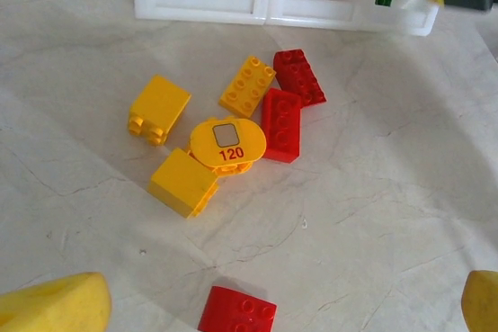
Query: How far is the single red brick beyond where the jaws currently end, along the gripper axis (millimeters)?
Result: 107
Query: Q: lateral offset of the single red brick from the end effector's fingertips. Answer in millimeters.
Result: left 32
